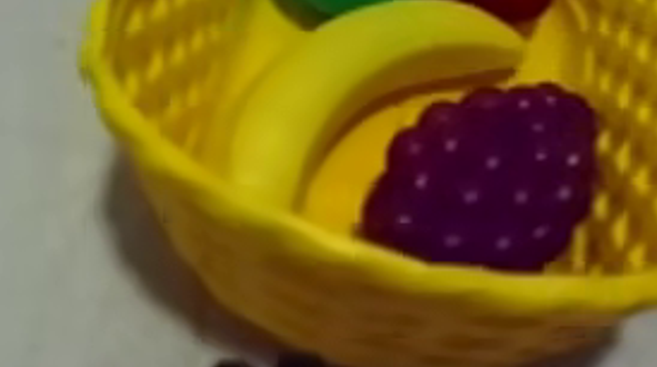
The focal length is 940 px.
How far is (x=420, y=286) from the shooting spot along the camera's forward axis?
200mm

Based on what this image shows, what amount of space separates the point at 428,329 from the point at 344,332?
0.083 feet

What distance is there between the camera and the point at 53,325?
28.6 cm

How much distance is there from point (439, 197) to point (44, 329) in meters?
0.131

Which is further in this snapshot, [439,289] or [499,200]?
[499,200]

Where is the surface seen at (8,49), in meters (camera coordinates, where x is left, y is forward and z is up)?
(0.120, 0.333, 0.050)

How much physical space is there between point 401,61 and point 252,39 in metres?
0.057

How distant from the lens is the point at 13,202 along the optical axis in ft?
0.998

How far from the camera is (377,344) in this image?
0.247 m

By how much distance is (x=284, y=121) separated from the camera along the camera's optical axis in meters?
0.298

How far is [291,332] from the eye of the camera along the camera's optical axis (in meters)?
0.257

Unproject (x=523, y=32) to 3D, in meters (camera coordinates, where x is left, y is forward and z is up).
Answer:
(-0.076, 0.356, 0.059)

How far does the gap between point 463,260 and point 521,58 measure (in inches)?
4.16

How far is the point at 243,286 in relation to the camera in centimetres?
23.9

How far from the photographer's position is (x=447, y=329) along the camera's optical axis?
22.7cm

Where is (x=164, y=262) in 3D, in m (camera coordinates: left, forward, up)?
(0.054, 0.302, -0.026)

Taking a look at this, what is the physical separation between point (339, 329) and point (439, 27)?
13.1 centimetres

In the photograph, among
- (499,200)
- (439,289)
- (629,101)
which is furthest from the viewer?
(629,101)

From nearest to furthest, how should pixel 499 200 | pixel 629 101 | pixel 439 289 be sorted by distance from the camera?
pixel 439 289, pixel 499 200, pixel 629 101

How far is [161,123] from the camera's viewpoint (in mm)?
275

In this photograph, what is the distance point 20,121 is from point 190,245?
0.387 feet
